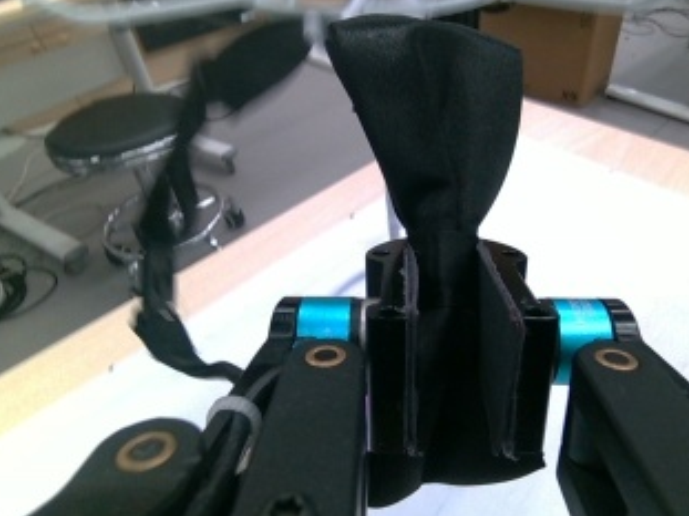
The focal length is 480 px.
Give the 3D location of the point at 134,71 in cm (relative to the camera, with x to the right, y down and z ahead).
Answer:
(-69.3, -61.8, 167.1)

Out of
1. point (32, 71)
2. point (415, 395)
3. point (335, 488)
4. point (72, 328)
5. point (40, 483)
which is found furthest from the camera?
point (32, 71)

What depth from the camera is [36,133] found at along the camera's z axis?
6.918ft

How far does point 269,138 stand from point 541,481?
1.798 meters

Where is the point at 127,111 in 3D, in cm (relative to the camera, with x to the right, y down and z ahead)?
(-49.1, -33.4, 115.1)

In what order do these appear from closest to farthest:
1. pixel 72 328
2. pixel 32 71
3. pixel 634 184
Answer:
pixel 634 184 < pixel 72 328 < pixel 32 71

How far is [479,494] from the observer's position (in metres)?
0.226

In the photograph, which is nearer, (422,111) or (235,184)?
(422,111)

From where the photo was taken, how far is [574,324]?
75 mm

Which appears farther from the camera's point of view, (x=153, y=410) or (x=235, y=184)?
(x=235, y=184)

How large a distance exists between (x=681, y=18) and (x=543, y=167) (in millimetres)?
2895

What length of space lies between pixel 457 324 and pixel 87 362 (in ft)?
1.077

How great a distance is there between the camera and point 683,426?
5.2 centimetres

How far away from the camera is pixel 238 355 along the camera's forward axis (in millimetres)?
310

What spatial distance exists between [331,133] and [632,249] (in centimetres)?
163.2

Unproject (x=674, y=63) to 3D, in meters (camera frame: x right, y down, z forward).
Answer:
(1.519, -0.901, 2.057)

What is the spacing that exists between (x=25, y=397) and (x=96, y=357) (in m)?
0.045

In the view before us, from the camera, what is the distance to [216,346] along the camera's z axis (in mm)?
318

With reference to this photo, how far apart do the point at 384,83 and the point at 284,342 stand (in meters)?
0.054

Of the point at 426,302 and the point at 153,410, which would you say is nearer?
the point at 426,302

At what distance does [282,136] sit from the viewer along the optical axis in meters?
1.899

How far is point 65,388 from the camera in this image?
33.3 centimetres

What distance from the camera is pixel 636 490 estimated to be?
0.048 meters
